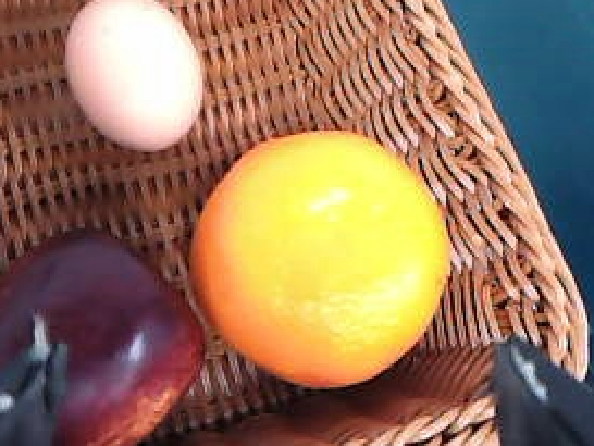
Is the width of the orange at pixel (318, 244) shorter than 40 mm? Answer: No
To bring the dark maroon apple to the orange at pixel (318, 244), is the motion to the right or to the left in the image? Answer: Right
